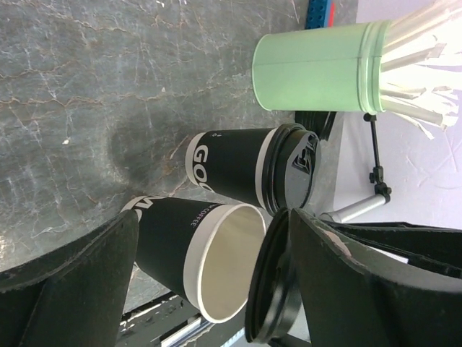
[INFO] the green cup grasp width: 3.8 inches
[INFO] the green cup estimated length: 6.0 inches
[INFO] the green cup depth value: 14.3 inches
